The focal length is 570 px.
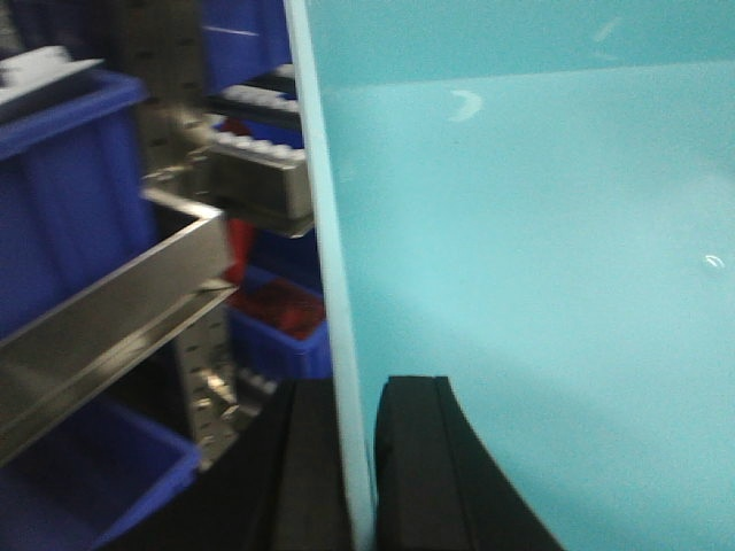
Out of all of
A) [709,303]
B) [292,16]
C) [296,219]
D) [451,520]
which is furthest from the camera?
[296,219]

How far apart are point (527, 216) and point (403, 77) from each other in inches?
3.19

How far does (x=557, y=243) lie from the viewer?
0.706 feet

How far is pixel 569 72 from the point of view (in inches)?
9.91

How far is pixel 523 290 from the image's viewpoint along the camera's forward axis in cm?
20.5

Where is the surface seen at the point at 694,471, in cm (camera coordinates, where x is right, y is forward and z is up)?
(10.4, 17.3, -6.8)

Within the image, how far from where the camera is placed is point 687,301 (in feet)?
0.691

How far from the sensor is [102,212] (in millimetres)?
467

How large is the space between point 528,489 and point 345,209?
11.6cm

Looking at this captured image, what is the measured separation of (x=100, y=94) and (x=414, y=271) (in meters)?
0.327

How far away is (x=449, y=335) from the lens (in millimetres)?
191

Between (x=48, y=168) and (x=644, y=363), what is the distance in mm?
401

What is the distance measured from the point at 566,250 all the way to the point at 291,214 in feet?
1.564

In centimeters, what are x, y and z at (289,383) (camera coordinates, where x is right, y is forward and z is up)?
(-1.2, 10.7, -2.6)

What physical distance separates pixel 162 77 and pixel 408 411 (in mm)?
567

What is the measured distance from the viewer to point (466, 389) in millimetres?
180

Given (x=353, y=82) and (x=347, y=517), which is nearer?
(x=347, y=517)

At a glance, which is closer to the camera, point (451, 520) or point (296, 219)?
point (451, 520)

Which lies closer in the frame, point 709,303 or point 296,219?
point 709,303

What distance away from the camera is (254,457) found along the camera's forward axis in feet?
0.277

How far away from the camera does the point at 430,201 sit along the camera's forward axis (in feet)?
0.726

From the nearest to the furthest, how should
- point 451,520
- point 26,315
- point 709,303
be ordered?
point 451,520, point 709,303, point 26,315

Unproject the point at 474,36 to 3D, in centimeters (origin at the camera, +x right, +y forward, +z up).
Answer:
(5.0, 23.8, 9.0)
